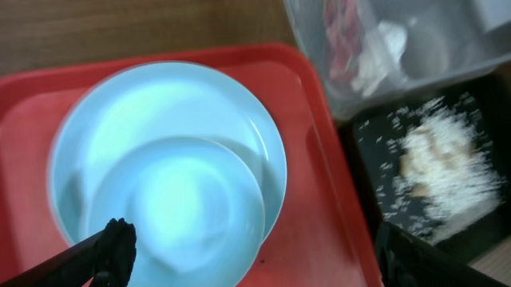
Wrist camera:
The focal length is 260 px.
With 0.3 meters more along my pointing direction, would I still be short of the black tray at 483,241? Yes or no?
no
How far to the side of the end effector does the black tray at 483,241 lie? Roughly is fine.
26 centimeters right
